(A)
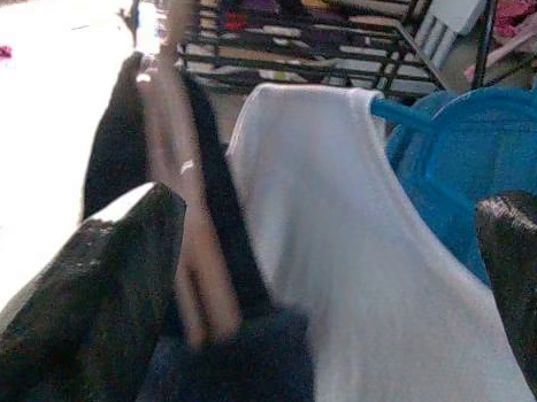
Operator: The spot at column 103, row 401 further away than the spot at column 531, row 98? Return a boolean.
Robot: False
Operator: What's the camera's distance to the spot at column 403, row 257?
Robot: 0.250 m
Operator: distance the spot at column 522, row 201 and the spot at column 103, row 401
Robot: 0.082 m
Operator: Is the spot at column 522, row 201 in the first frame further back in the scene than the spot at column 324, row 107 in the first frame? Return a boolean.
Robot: False
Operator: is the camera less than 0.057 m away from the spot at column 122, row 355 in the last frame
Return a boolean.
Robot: False
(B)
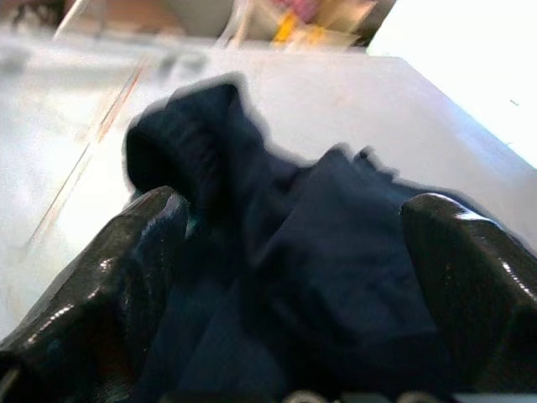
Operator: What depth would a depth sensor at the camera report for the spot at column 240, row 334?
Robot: 0.152 m
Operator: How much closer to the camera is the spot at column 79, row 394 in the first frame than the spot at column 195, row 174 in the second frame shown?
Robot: 0.093 m
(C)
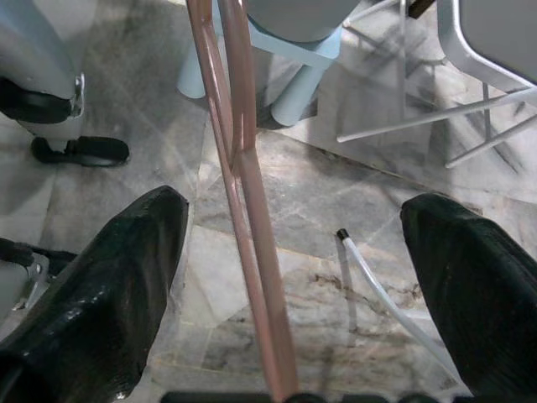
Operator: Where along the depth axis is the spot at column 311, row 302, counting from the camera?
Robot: 0.916 m
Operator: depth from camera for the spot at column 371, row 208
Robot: 1.027 m
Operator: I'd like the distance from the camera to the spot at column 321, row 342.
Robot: 0.904 m
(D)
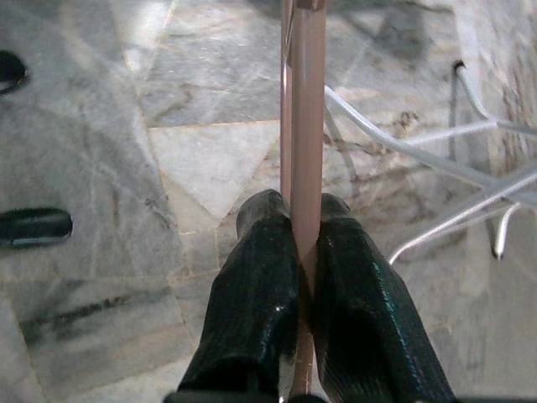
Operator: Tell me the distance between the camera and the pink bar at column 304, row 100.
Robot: 0.068 m
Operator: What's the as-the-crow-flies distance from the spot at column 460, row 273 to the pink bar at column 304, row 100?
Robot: 1.156 m
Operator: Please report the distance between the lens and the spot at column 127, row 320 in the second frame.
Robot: 0.064 m
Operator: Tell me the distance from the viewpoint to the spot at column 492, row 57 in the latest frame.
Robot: 1.092 m
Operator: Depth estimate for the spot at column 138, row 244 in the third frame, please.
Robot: 0.071 m
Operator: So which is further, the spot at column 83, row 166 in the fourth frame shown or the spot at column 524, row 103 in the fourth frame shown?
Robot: The spot at column 524, row 103 in the fourth frame shown
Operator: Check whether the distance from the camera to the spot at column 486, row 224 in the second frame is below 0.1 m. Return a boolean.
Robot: True
